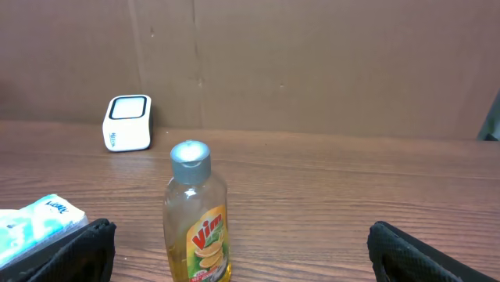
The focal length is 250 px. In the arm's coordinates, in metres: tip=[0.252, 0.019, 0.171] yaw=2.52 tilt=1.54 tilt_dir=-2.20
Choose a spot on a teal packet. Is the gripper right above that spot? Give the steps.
Teal packet: at (35, 225)
Going straight down, the gripper lands: below the picture
Error right in the picture ≈ -0.163 m
Error up in the picture ≈ 0.074 m
Picture right, in the arm's axes = (cos(yaw), sin(yaw)) = (cos(2.52), sin(2.52)) = (-0.813, 0.582)
Picture up, in the arm's axes = (-sin(yaw), cos(yaw)) = (-0.582, -0.813)
Move = error right × picture right + error up × picture up = -0.163 × (-0.813, 0.582) + 0.074 × (-0.582, -0.813) = (0.089, -0.155) m
Goal = tip + move = (0.252, 0.019) + (0.089, -0.155) = (0.341, -0.136) m
Distance to move = √(0.089² + (-0.155)²) = 0.179 m
Lined up (within 0.02 m)? 0.179 ≥ 0.02, so no
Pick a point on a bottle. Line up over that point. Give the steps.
Bottle: at (195, 215)
Going straight down, the gripper lands: below the picture
Error right in the picture ≈ -0.042 m
Error up in the picture ≈ 0.088 m
Picture right, in the arm's axes = (cos(yaw), sin(yaw)) = (cos(2.52), sin(2.52)) = (-0.813, 0.582)
Picture up, in the arm's axes = (-sin(yaw), cos(yaw)) = (-0.582, -0.813)
Move = error right × picture right + error up × picture up = -0.042 × (-0.813, 0.582) + 0.088 × (-0.582, -0.813) = (-0.017, -0.096) m
Goal = tip + move = (0.252, 0.019) + (-0.017, -0.096) = (0.235, -0.077) m
Distance to move = √((-0.017)² + (-0.096)²) = 0.097 m
Lined up before the move (within 0.02 m)? 0.097 ≥ 0.02, so no
